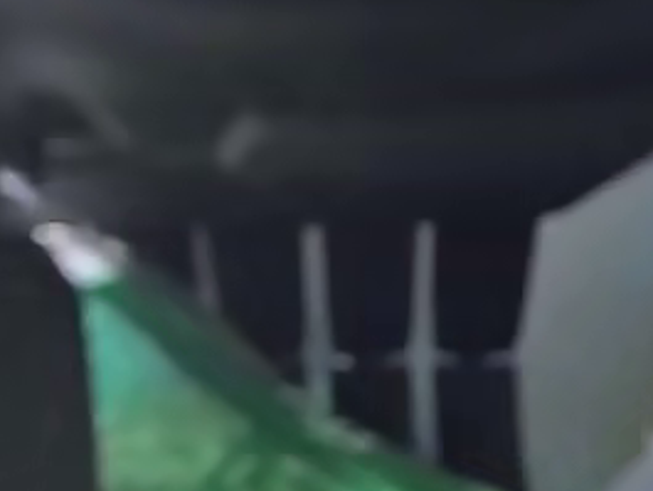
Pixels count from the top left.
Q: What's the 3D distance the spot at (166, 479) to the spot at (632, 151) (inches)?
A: 2.0
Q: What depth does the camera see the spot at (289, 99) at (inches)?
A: 2.3
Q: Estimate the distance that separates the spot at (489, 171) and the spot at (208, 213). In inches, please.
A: 1.0
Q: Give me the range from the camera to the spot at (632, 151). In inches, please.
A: 2.5
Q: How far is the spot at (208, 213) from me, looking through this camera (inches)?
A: 2.7
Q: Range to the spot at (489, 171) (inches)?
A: 2.5
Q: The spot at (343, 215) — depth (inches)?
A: 2.8
